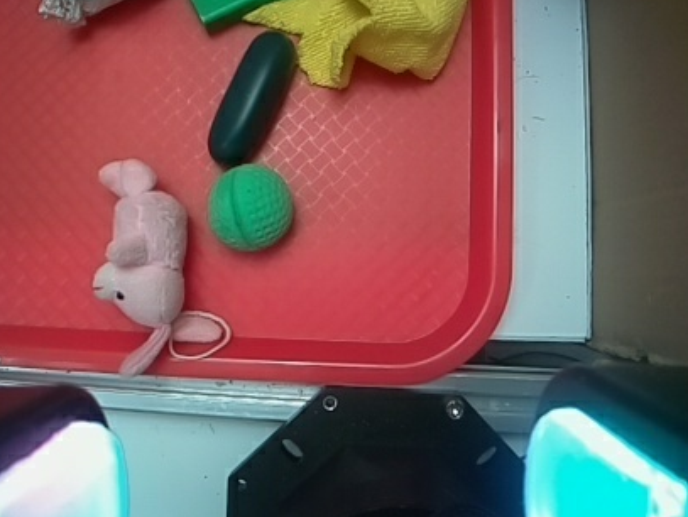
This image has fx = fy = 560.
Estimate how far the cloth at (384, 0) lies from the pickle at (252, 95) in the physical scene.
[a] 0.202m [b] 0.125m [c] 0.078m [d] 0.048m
c
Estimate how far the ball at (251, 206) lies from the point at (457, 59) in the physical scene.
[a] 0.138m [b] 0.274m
a
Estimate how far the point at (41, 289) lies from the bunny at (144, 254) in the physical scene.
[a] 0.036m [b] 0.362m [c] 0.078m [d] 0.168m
c
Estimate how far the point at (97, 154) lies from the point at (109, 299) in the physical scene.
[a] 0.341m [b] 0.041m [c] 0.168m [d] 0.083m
d
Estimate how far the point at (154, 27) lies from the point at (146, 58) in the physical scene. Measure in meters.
0.018m
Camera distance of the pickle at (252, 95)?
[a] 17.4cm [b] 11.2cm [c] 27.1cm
c
